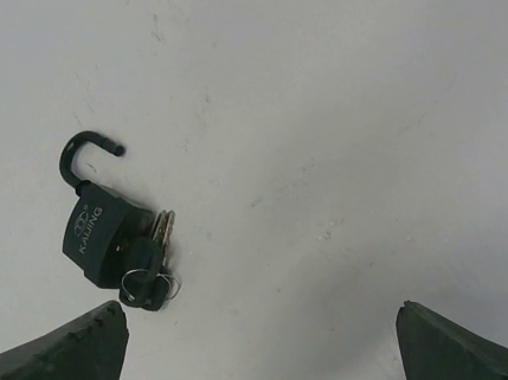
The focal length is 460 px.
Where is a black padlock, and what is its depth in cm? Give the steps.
Pixel: (111, 243)
Opposite edges: (68, 222), (159, 219)
Size in the image = sqrt((159 - 68)**2 + (222 - 219)**2) = 91 px
True size ~ 6.0 cm
Distance = focal length * true size / size in the image = 460 * 6.0 / 91 = 30.3 cm
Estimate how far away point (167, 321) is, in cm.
28.9
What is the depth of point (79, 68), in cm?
34.4
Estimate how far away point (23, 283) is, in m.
0.360
